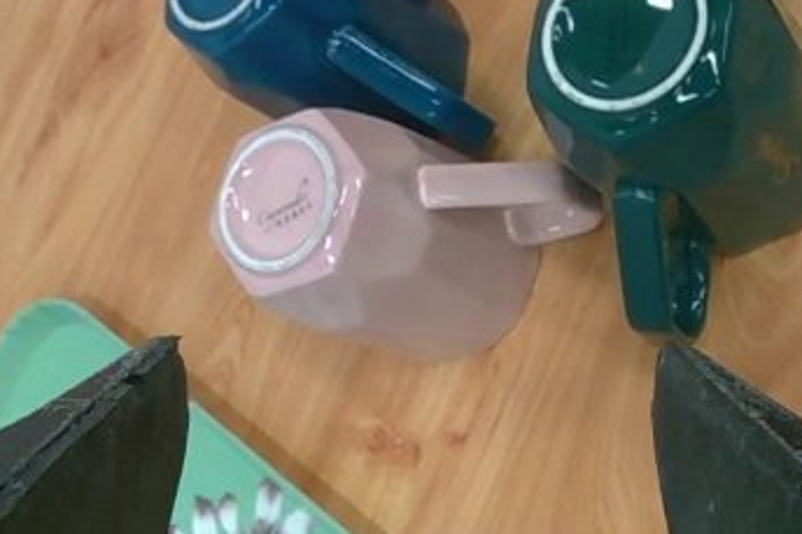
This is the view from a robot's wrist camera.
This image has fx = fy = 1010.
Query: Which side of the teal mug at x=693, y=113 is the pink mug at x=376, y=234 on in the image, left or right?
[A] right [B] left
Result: B
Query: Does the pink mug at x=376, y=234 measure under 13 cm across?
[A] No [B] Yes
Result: B
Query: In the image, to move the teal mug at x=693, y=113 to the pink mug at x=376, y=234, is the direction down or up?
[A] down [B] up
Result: A
